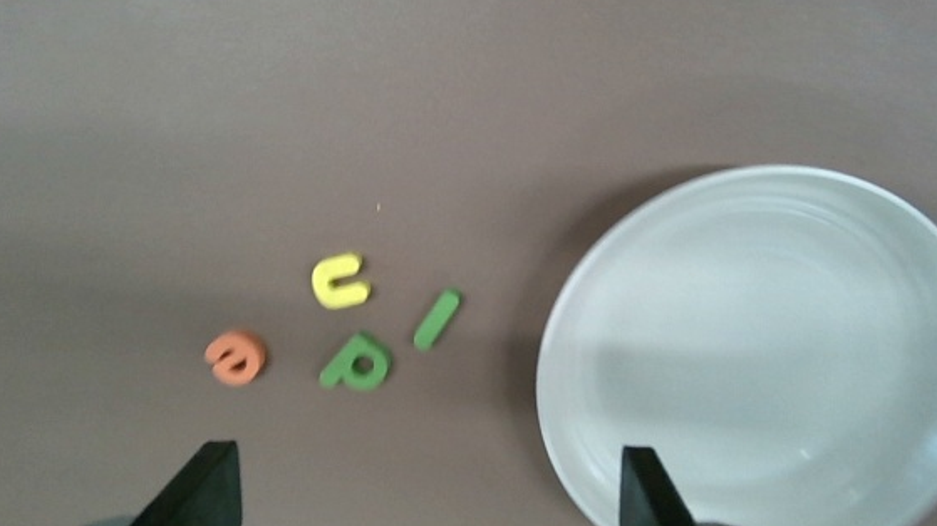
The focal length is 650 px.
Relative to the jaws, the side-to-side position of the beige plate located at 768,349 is 149 millimetres to the right.
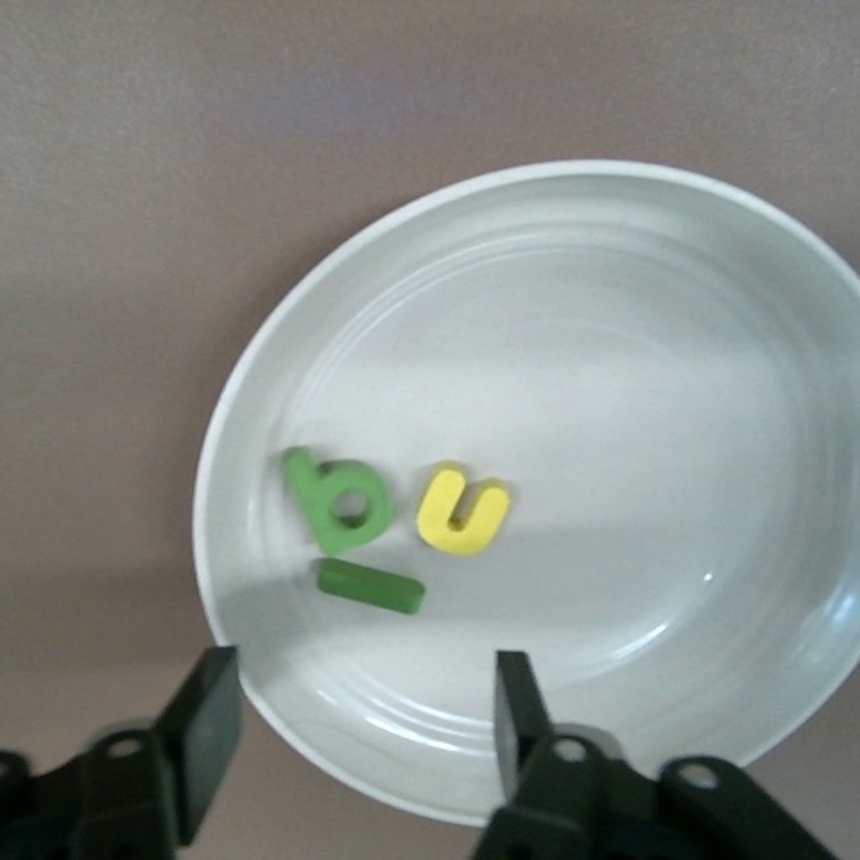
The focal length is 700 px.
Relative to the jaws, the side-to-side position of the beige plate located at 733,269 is 93 millimetres to the right.
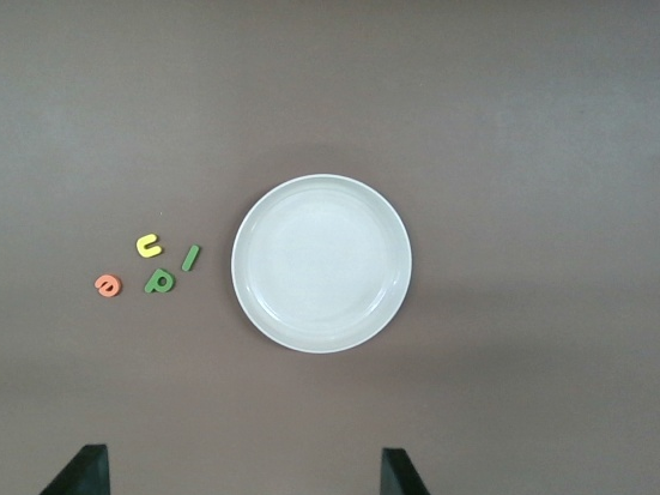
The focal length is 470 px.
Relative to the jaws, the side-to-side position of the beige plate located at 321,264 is 62 millimetres to the right.
